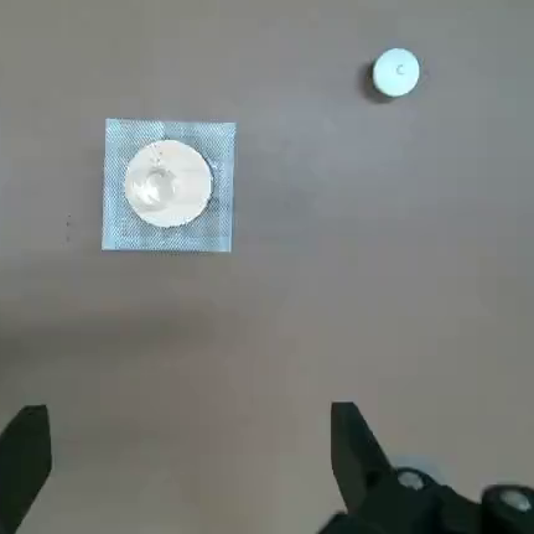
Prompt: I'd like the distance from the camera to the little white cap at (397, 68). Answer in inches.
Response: Depth: 21.2 inches.

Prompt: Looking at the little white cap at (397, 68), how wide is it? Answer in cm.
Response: Approximately 5.1 centimetres.

